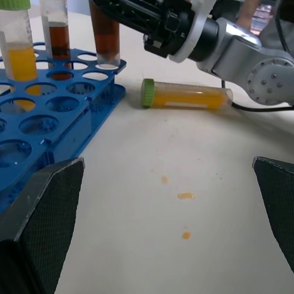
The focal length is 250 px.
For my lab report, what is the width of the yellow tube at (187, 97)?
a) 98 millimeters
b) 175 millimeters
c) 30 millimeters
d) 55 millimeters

c

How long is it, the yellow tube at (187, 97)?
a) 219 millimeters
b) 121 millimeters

b

